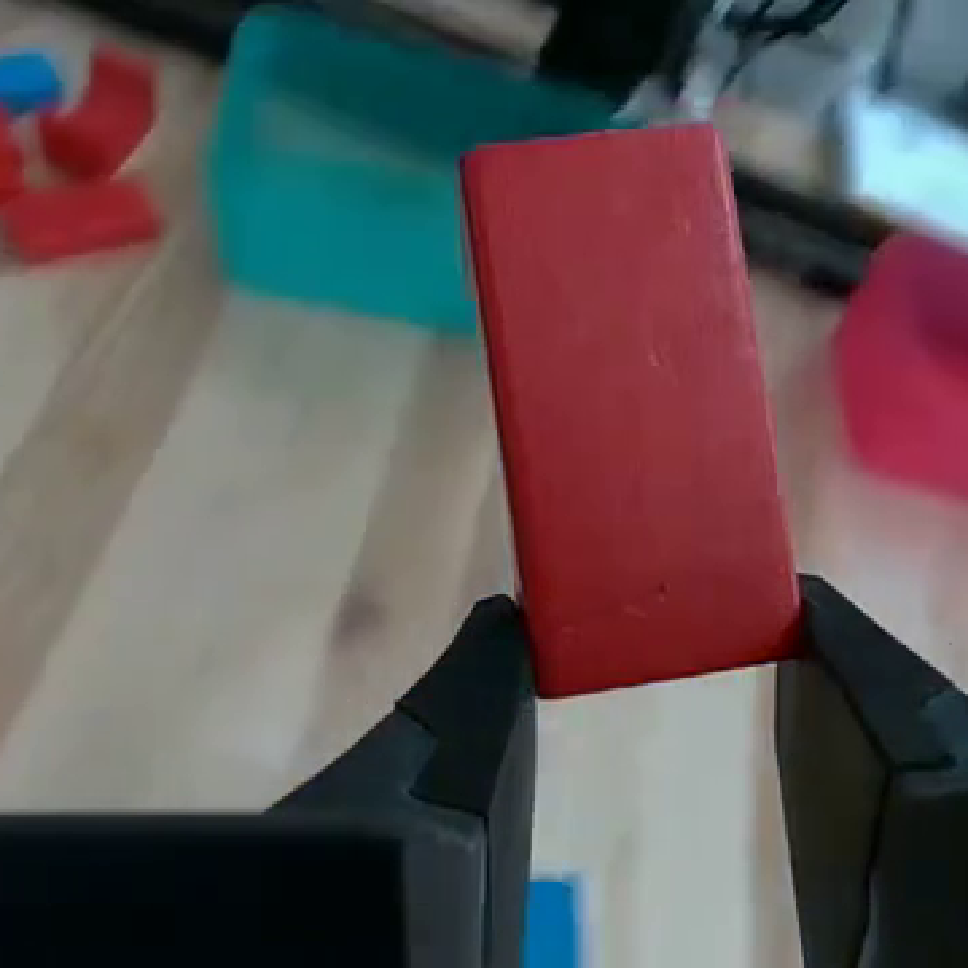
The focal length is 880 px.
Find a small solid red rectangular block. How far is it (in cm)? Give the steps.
Position in the image: (73, 219)
Endpoints: (6, 232), (151, 204)
Size in pixels = √((151 - 6)² + (232 - 204)²) = 148 px
Physical size ≈ 5.9 cm
Depth = focal length × physical size / size in pixels = 880 × 5.9 / 148 = 35.1 cm
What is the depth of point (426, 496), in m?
0.37
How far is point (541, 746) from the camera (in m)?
0.33
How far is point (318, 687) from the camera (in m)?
0.31
